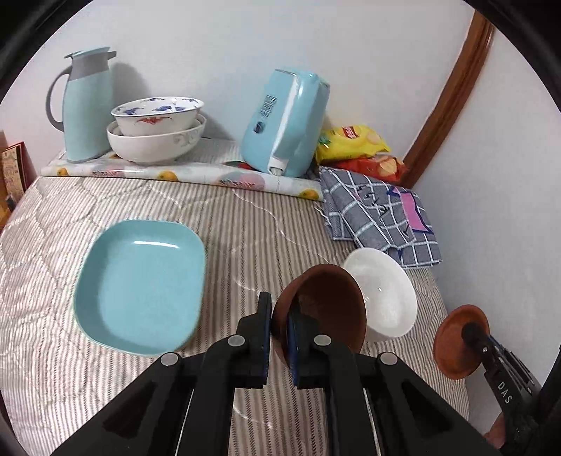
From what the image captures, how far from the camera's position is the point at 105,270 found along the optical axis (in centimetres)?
18.9

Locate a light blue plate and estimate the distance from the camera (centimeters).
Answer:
(140, 284), 19.9 centimeters

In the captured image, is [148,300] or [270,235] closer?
[148,300]

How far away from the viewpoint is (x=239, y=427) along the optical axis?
15.0 cm

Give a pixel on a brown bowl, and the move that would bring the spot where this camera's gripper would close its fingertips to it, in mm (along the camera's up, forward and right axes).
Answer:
(326,309), offset (-8, 5, 33)

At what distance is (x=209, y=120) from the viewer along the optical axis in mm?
426

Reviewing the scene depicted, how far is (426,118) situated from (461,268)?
441 millimetres

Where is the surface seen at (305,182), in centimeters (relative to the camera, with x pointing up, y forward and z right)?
(10.9, 37.2, 5.0)

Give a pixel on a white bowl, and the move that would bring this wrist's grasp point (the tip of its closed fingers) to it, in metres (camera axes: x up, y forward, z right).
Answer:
(386, 291), offset (-0.032, 0.140, 0.153)

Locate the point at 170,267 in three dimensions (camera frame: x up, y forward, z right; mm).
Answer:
(-26, 218, -118)

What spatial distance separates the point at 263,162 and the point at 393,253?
292 mm

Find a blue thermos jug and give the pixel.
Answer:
(84, 105)

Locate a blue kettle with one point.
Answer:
[284, 123]

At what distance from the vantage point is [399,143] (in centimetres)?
52.5

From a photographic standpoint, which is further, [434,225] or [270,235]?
[434,225]

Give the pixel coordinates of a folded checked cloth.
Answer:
[379, 218]

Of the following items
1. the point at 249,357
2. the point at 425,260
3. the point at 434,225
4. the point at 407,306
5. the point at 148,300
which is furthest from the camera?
the point at 434,225

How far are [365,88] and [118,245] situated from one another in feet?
1.937

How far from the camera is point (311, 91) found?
0.248m

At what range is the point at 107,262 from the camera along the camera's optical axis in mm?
194

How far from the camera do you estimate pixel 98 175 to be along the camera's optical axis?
27.4cm

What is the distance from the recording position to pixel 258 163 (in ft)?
1.241

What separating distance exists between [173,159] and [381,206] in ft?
1.305
